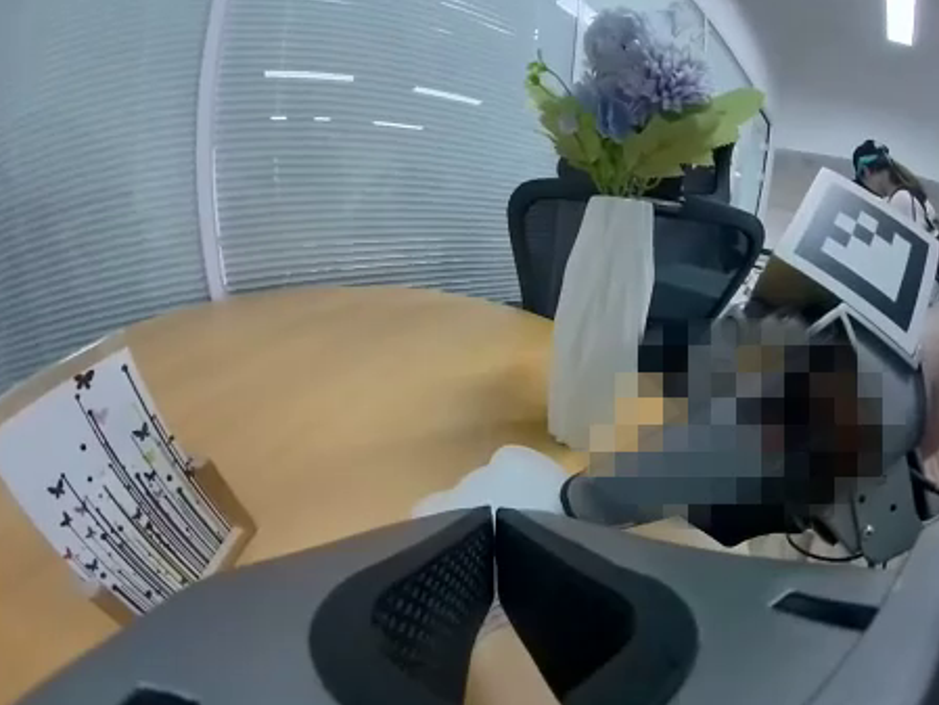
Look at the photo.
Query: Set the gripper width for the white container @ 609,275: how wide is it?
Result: 6.5 cm
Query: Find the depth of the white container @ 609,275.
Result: 20.8 cm
